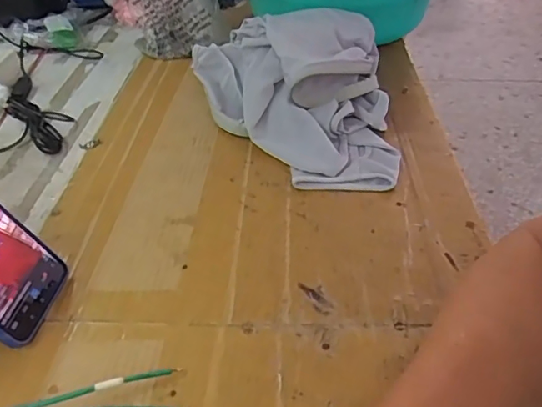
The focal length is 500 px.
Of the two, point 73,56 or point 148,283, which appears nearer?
point 148,283

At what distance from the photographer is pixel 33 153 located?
574 millimetres

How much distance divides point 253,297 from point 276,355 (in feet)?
0.18

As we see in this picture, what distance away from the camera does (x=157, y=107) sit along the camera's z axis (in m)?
0.65

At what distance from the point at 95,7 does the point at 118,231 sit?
2.152ft

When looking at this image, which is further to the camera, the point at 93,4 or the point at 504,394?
the point at 93,4

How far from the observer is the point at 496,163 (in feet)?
6.06

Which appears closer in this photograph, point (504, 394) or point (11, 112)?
point (504, 394)

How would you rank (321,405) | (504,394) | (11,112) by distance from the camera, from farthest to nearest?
(11,112), (321,405), (504,394)

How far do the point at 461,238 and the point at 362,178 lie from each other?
11.6 cm

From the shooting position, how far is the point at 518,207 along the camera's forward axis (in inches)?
65.24

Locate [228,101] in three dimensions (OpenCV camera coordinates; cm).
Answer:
(-5.5, -13.1, 62.9)

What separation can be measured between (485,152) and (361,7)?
1.42 m

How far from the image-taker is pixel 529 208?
5.417 ft

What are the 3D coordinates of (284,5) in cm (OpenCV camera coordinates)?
(2.1, -30.3, 73.4)

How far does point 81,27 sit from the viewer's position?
85.4 cm

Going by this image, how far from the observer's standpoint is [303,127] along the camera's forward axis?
0.55 metres

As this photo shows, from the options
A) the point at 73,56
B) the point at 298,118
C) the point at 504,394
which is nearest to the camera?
the point at 504,394

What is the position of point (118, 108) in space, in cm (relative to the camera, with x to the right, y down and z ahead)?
(-19.8, -12.4, 64.6)

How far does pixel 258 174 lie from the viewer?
0.53 m

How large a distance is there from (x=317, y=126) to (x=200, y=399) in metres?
0.31

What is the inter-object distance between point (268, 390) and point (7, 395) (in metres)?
0.18

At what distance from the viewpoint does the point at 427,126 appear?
0.60m
